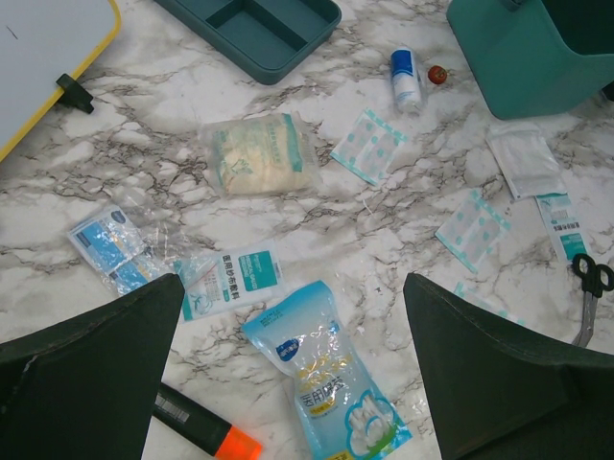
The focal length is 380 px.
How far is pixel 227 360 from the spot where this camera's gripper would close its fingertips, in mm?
229

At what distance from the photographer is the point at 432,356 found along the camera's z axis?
0.385 feet

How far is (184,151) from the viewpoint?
1.311 feet

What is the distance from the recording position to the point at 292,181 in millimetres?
400

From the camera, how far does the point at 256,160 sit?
1.295 ft

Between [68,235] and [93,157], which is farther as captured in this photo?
[93,157]

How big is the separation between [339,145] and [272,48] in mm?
152

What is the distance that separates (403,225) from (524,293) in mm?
166

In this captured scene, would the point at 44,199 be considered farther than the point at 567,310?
No

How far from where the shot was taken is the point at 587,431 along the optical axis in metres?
0.057

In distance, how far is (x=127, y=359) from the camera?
0.343ft

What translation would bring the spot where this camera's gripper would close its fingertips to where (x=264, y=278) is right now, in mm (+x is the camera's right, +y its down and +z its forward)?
(-39, 24, 224)

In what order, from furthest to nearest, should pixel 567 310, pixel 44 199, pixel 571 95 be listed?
pixel 571 95 → pixel 567 310 → pixel 44 199

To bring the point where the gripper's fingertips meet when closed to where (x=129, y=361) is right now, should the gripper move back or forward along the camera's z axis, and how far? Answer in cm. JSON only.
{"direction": "back", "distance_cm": 4.3}

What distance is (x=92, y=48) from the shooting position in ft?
1.241

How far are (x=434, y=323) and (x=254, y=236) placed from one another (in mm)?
289

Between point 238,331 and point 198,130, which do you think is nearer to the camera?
point 238,331

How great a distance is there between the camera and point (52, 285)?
0.330 m

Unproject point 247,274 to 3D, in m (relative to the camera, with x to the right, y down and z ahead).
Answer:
(-0.062, 0.039, 0.370)

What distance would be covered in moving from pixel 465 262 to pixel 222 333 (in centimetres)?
28.2

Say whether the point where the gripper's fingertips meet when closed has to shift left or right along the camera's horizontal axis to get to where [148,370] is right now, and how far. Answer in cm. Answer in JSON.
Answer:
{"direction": "left", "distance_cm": 4.5}

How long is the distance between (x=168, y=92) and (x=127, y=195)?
5.16 inches

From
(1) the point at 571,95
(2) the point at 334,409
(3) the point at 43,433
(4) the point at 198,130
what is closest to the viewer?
(3) the point at 43,433

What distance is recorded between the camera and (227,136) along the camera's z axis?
1.297 ft

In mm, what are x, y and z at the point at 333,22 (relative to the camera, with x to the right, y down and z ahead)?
(29, -269, 473)

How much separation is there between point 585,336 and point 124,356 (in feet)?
1.676

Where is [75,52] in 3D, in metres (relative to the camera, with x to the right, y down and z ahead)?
(-0.231, -0.180, 0.366)
